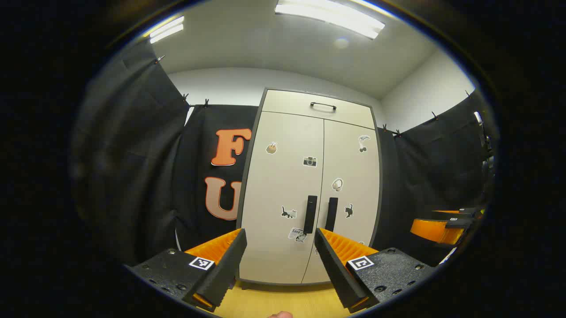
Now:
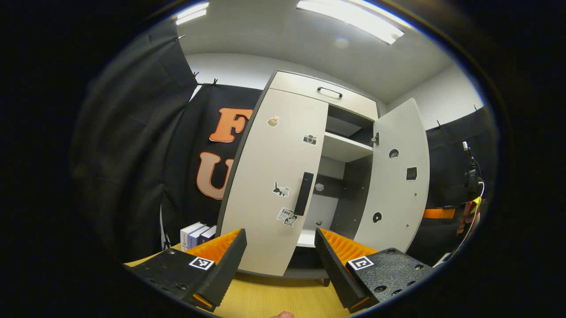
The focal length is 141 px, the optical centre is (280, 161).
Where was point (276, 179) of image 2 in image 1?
[283, 205]
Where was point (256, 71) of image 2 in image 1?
[246, 85]
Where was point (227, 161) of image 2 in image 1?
[233, 184]
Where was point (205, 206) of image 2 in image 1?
[218, 226]
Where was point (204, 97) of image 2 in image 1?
[199, 120]
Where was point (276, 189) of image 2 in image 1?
[284, 213]
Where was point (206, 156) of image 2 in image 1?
[211, 180]
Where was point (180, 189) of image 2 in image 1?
[191, 213]
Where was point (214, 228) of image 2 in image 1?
hidden
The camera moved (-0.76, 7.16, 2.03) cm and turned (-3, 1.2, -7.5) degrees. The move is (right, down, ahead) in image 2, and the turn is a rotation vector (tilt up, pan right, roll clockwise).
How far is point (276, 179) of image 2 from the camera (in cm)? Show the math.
Match in image 1: (283, 205)
Lens distortion: too large to triangulate
Depth by eye ≈ 43.1 cm
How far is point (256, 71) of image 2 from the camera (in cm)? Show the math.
Match in image 1: (246, 85)
Lens distortion: too large to triangulate
Depth by eye ≈ 156.9 cm
